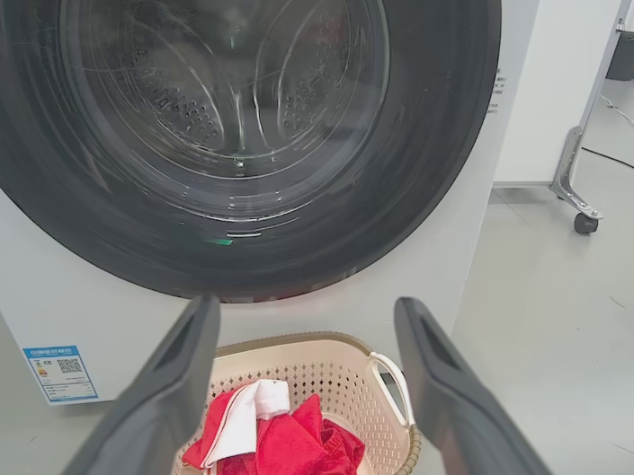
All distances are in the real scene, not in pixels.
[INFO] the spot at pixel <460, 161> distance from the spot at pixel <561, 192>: 95.4cm
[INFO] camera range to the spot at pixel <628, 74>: 291.6cm
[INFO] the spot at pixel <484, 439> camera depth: 6.3cm
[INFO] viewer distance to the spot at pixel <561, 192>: 122.1cm
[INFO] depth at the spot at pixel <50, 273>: 48.0cm
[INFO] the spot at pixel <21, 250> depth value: 46.2cm
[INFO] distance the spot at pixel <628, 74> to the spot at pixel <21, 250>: 358.7cm
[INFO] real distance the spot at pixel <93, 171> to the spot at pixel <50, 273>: 14.7cm
